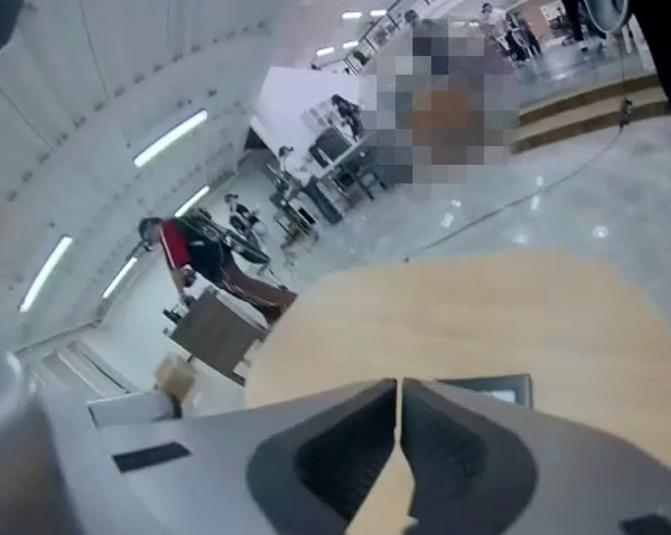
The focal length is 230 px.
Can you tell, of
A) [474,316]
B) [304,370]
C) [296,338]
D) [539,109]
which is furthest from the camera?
[539,109]

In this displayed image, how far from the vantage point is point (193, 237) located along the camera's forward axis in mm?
1995

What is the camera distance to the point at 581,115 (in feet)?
2.899

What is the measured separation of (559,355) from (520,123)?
2242mm

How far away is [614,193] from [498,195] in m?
0.728

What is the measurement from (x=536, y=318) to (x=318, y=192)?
4196mm

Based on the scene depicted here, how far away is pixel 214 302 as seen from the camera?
1.836 metres

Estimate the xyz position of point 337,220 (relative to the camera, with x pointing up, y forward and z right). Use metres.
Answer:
(0.858, 4.278, 0.013)

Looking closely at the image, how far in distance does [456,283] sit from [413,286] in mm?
103

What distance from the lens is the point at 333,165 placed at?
371.7cm

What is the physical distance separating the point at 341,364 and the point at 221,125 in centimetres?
525.2

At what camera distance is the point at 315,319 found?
68.2 centimetres

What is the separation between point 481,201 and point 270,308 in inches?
83.23

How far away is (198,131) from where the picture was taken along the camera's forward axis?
148.79 inches

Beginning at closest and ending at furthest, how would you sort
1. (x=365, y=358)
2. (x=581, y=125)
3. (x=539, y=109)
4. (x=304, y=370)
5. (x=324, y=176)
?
1. (x=365, y=358)
2. (x=304, y=370)
3. (x=581, y=125)
4. (x=539, y=109)
5. (x=324, y=176)

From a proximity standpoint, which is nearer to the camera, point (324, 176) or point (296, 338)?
point (296, 338)

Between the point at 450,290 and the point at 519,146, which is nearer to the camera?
the point at 450,290

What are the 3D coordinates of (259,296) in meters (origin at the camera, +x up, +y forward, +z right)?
(-0.269, 2.281, -0.730)

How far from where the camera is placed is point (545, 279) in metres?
0.226

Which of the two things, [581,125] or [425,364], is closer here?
[425,364]

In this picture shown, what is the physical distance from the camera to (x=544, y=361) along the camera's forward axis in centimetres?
17.2

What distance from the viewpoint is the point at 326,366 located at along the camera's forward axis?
1.558 feet

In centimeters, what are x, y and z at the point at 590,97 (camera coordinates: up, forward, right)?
(132.4, 84.0, 176.3)
